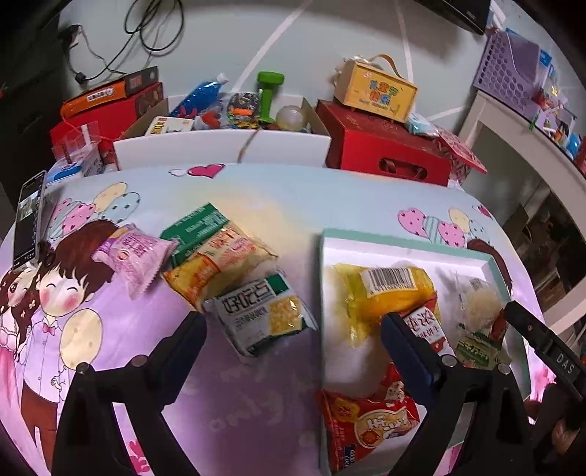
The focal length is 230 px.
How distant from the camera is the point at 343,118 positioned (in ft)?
1.43

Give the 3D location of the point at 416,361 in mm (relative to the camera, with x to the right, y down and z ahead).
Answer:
(48, 42, 70)

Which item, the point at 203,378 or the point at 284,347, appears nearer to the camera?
the point at 203,378

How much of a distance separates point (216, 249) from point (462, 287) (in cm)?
26.8

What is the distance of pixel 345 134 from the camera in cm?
39.0

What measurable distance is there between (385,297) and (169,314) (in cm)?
18.4

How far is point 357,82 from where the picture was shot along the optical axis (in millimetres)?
431

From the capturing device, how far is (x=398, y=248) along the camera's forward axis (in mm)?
247

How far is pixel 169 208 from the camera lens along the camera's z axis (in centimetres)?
24.8

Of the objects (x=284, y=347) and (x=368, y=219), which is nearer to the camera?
(x=284, y=347)

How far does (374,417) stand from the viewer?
11.0cm

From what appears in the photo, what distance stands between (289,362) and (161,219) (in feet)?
0.70

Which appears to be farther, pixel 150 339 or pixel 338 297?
pixel 338 297

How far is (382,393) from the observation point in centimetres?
12.9

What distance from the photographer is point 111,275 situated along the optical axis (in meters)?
0.18

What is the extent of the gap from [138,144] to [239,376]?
39.6 cm

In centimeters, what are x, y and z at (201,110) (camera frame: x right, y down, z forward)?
(-23.4, -36.5, 46.4)
